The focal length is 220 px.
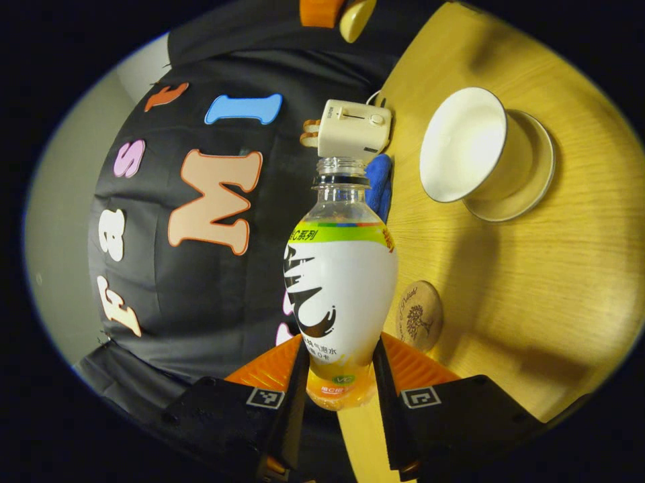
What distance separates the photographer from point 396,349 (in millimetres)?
105

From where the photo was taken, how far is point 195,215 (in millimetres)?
602

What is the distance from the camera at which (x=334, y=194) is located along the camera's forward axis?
0.324 feet

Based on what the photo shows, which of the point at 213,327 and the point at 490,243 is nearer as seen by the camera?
the point at 490,243

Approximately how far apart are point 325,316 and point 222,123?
2.515 ft

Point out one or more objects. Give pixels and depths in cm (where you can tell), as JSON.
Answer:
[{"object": "round wooden coaster", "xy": [419, 315]}, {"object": "toaster", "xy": [353, 127], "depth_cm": 39.9}, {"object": "open white teacup", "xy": [464, 144]}, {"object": "water bottle", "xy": [340, 288]}]

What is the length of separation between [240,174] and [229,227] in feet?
0.623

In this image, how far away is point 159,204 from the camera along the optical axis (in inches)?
22.78

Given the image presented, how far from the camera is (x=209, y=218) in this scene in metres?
0.608

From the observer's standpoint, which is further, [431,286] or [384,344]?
[431,286]

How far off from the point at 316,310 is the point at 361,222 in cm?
4.9

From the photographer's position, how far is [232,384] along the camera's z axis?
0.226ft

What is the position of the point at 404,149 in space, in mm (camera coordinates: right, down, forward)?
(140, -186, 326)

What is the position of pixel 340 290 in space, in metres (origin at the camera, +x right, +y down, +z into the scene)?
(0.008, 0.023, 0.087)

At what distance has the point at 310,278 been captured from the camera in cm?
9.1

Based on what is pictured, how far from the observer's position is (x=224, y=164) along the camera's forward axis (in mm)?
599

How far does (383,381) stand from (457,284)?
0.109 metres

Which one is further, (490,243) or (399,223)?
(399,223)
